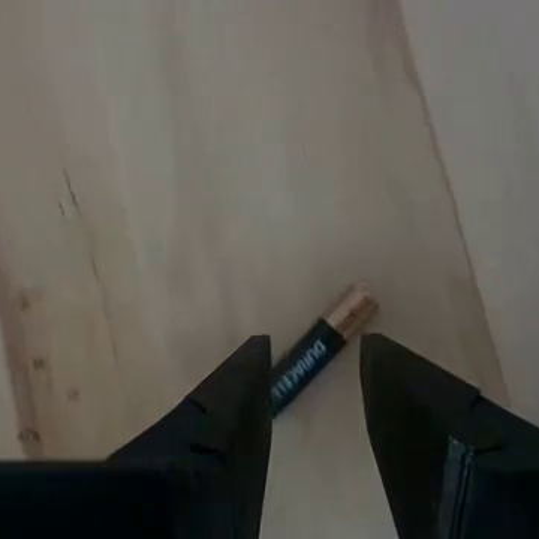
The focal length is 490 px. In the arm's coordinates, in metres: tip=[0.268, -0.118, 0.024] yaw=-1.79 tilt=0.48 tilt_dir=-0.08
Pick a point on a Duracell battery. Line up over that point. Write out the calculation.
Duracell battery: at (307, 358)
Going straight down, the gripper lands at: (309, 354)
Error right in the picture ~ -0.001 m
Error up in the picture ~ -0.001 m
Picture right, in the arm's axes = (cos(yaw), sin(yaw)) = (cos(-1.79), sin(-1.79)) = (-0.217, -0.976)
Picture up, in the arm's axes = (-sin(yaw), cos(yaw)) = (0.976, -0.217)
Move = error right * picture right + error up * picture up = -0.001 * (-0.217, -0.976) + (-0.001) * (0.976, -0.217) = (-0.001, 0.001) m
Goal = tip + move = (0.268, -0.118) + (-0.001, 0.001) = (0.267, -0.117) m
Distance to move = sqrt((-0.001)**2 + 0.001**2) = 0.001 m
Already lined up (within 0.02 m)? 0.001 < 0.02, so yes
